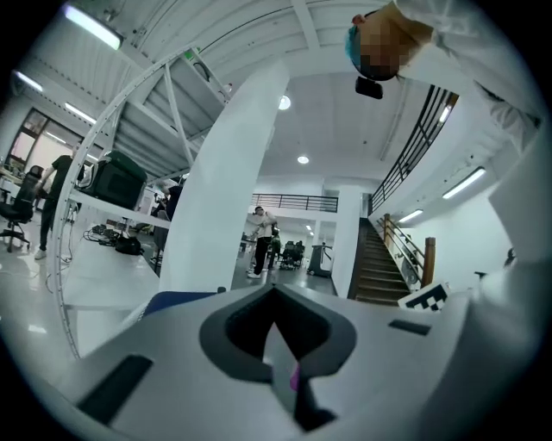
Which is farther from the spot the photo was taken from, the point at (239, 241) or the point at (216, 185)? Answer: The point at (239, 241)
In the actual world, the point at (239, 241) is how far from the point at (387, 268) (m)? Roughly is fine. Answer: 3.1 meters
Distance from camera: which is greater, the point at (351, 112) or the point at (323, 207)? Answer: The point at (323, 207)
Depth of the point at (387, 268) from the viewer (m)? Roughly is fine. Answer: 2.2 meters
